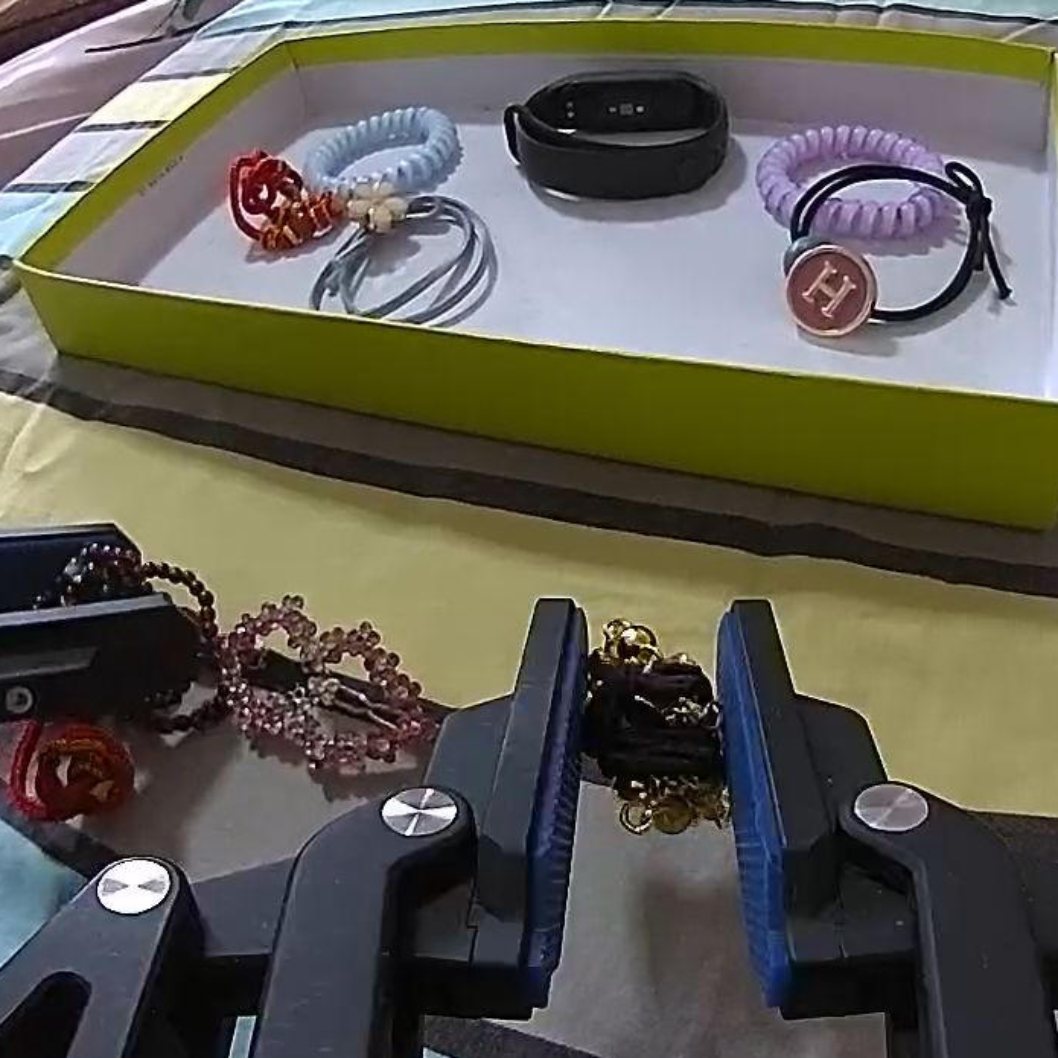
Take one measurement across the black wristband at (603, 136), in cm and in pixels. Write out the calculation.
Actual size ≈ 6.4 cm
Opposite edges: (508, 139), (728, 134)
Apparent size = √((728 − 508)² + (139 − 134)²) = 220 px
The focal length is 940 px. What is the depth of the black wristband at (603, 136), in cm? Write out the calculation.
Distance = focal length × actual size ÷ apparent size = 940 × 6.4 ÷ 220 = 27.3 cm
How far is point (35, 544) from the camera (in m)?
0.16
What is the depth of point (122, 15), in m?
0.63
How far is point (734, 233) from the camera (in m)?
0.24
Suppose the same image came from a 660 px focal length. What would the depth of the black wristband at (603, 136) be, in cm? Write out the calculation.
Distance = focal length × actual size ÷ apparent size = 660 × 6.4 ÷ 220 = 19.2 cm
